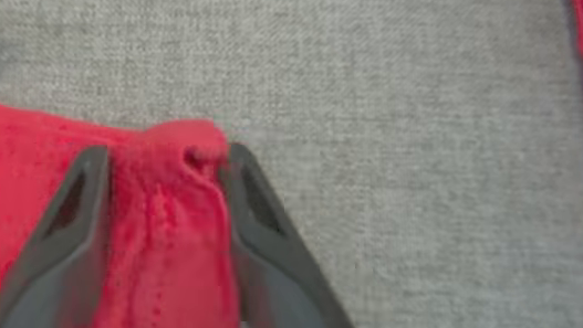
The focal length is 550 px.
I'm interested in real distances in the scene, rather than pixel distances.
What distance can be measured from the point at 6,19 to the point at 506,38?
3.90 inches

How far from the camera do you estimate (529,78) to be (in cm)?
12.1

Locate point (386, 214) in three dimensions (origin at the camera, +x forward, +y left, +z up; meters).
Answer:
(0.107, -0.016, -0.009)

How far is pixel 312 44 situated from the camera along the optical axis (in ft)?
0.360

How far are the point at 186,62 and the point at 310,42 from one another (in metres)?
0.025

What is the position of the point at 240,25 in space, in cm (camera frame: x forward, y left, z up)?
(10.6, 1.0, 2.7)

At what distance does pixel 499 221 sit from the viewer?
0.371ft

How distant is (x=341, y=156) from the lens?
0.107 metres

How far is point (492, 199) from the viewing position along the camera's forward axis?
4.47 inches

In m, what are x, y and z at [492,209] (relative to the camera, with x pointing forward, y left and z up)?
(0.113, -0.035, -0.008)

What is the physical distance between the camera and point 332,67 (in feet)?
0.360

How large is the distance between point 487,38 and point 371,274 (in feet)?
0.175

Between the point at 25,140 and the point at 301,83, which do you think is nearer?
the point at 25,140

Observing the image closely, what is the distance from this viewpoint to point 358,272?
0.340 ft

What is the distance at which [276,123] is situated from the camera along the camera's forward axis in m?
0.104

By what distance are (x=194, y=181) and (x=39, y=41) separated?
0.040 m

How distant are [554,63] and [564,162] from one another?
0.020 meters

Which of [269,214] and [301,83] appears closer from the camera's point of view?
[269,214]

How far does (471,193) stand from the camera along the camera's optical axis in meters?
0.113

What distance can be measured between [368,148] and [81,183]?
0.178 ft
